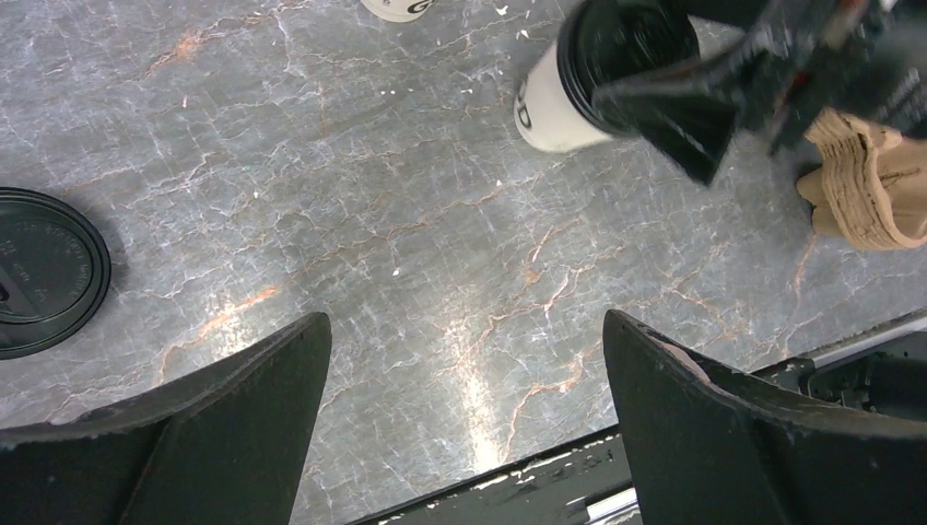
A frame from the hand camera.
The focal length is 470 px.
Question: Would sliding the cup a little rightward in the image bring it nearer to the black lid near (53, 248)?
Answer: No.

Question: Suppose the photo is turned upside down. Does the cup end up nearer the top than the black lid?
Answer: No.

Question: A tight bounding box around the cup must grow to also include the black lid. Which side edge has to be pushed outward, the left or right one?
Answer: Left.

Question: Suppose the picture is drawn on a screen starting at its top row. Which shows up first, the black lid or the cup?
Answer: The cup.

